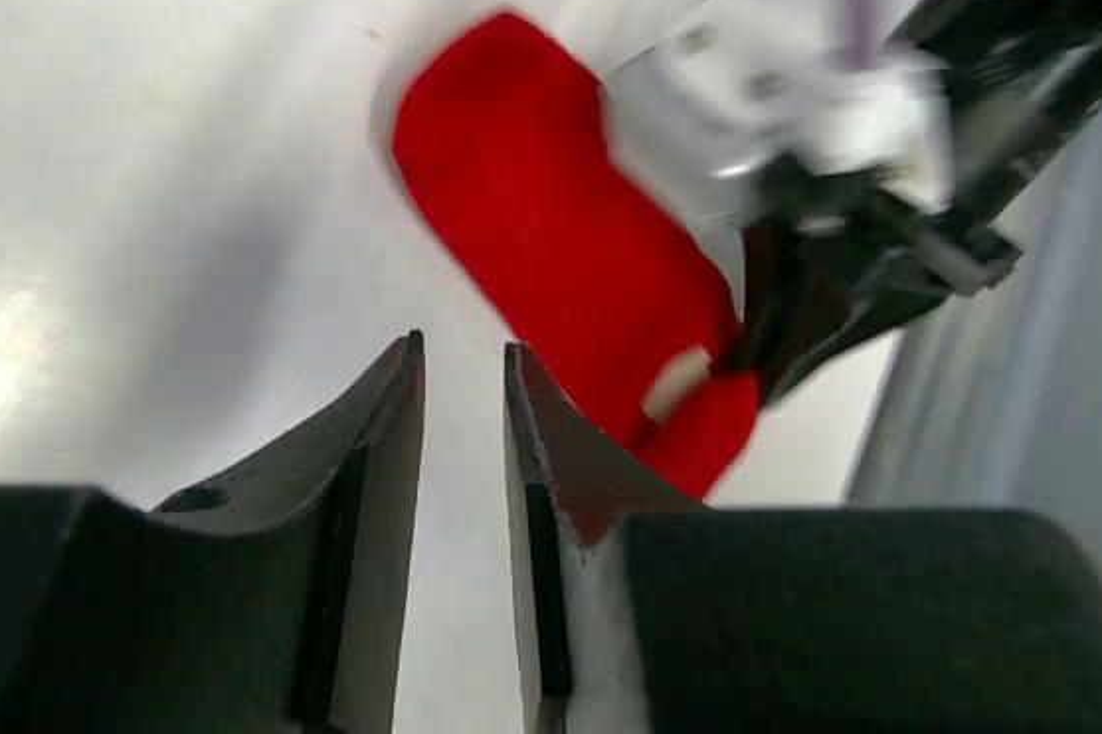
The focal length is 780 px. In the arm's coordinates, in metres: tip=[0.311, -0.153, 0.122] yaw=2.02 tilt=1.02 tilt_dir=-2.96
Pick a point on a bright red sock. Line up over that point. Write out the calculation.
Bright red sock: at (586, 268)
Where the gripper would land: (339, 344)
Gap right in the picture: about 0.089 m
Gap up in the picture: about 0.029 m
Picture right, in the arm's axes = (cos(yaw), sin(yaw)) = (cos(2.02), sin(2.02)) = (-0.434, 0.901)
Picture up, in the arm's axes = (-sin(yaw), cos(yaw)) = (-0.901, -0.434)
Move = gap right * picture right + gap up * picture up = 0.089 * (-0.434, 0.901) + 0.029 * (-0.901, -0.434) = (-0.065, 0.068) m
New position = tip + move = (0.311, -0.153) + (-0.065, 0.068) = (0.246, -0.085) m
Distance to move = sqrt((-0.065)^2 + 0.068^2) = 0.094 m
Already lined up (within 0.02 m)? 0.094 >= 0.02, so no
